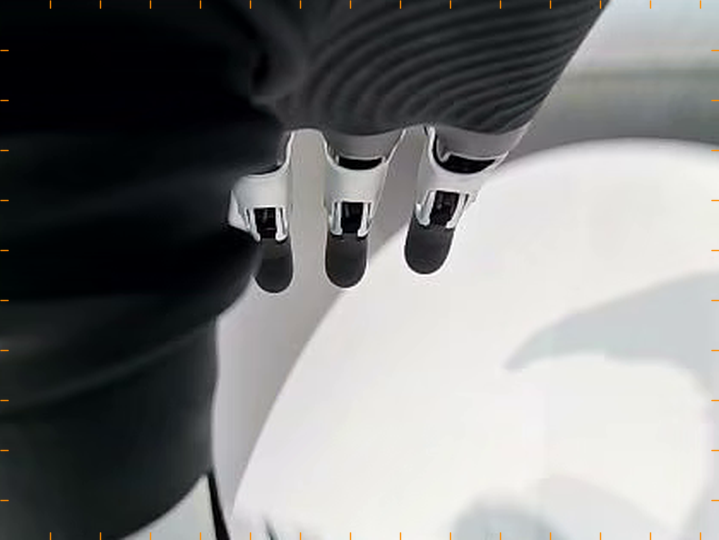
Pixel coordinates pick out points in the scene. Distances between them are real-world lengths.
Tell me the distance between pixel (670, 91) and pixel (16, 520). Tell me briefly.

Approximately 11.4 inches.

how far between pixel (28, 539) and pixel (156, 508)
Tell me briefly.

The distance is about 0.6 inches.

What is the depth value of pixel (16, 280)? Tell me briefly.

Maybe 1.7 inches.

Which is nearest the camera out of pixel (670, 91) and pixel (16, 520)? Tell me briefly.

Pixel (16, 520).

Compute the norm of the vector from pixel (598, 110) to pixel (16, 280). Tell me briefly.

Roughly 12.5 inches.

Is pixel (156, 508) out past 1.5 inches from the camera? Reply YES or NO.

YES.

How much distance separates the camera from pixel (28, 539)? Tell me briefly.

Approximately 2.1 inches.

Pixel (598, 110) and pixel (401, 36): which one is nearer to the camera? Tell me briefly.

Pixel (401, 36) is nearer.

